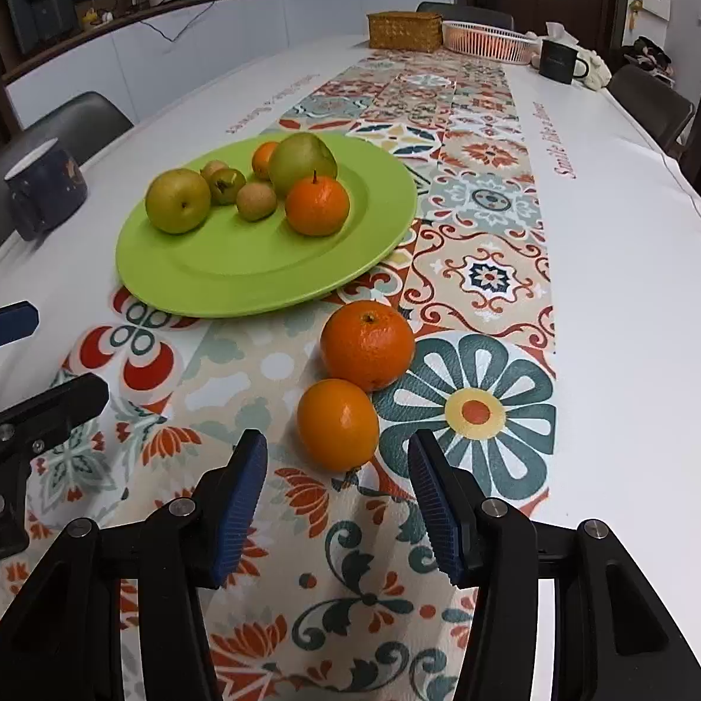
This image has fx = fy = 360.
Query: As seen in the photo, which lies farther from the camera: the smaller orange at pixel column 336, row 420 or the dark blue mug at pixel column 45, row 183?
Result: Probably the dark blue mug.
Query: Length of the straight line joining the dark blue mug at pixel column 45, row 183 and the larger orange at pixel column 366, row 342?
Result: I'd say 37.4 cm.
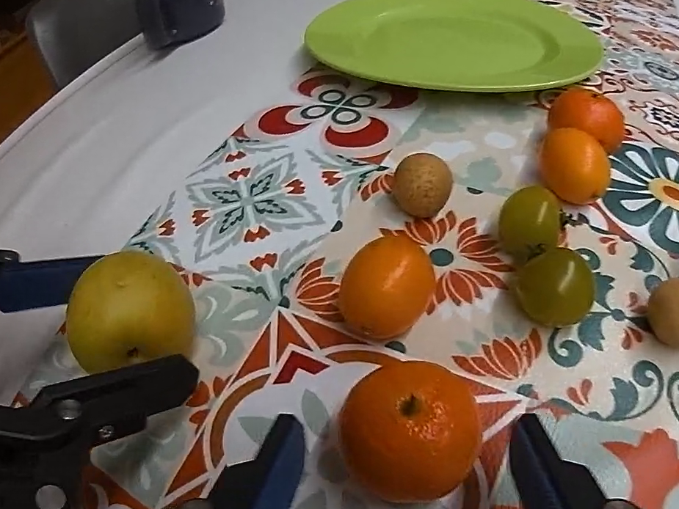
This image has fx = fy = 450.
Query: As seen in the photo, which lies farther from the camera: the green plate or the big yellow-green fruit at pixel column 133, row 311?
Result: Probably the green plate.
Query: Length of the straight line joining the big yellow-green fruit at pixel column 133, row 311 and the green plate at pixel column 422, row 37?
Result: I'd say 29.3 cm.
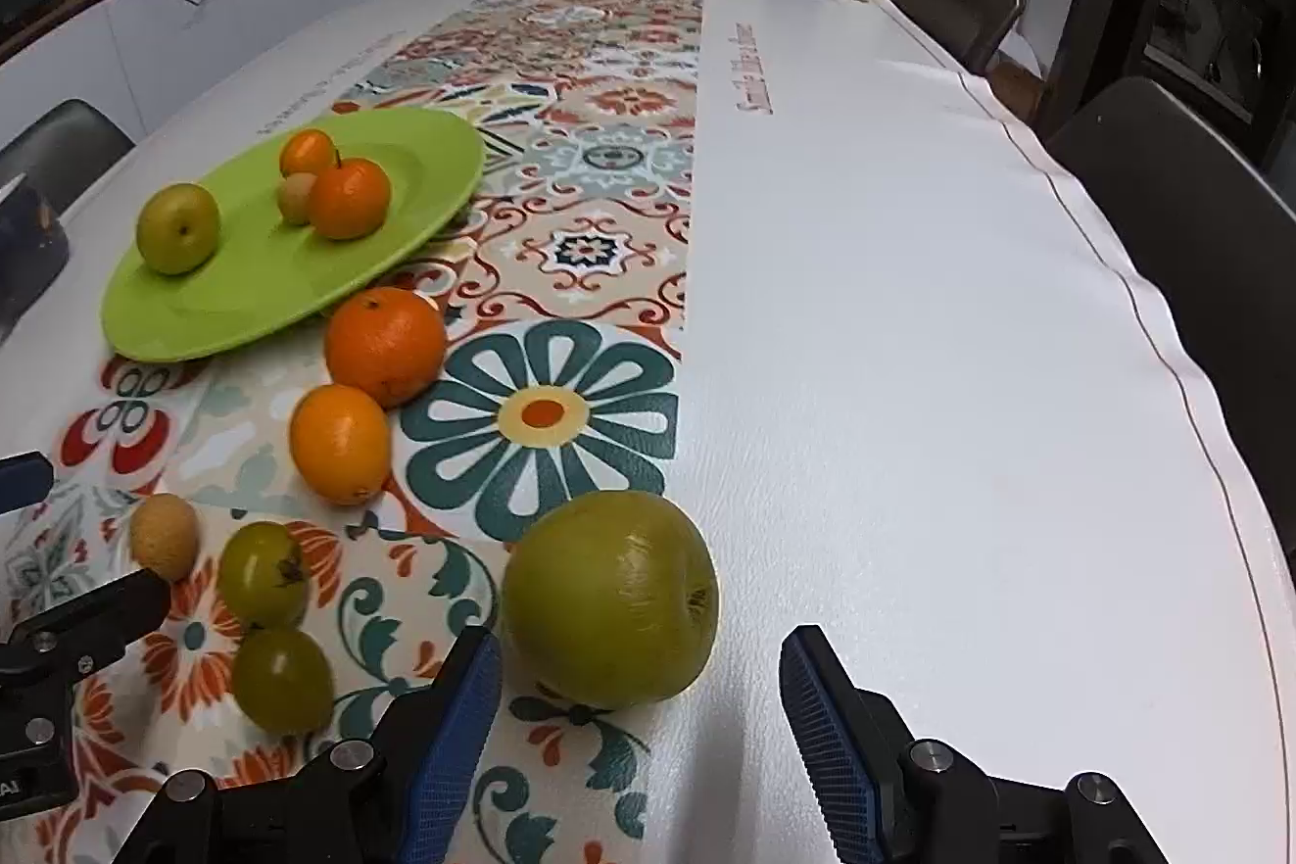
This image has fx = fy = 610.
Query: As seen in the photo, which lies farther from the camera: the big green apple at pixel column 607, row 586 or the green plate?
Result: Probably the green plate.
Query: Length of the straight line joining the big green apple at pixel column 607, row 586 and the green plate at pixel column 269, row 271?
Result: I'd say 23.9 cm.
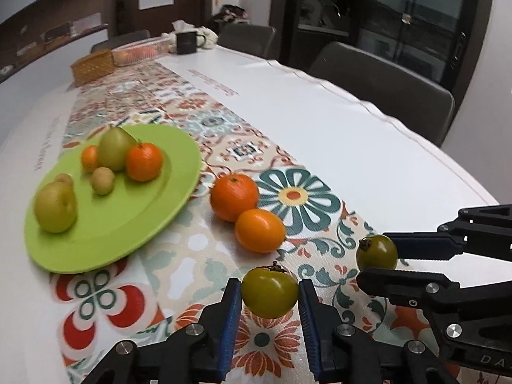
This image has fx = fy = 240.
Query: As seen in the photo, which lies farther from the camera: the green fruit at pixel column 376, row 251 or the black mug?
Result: Probably the black mug.
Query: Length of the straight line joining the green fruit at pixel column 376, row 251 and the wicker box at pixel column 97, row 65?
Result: I'd say 96.5 cm.
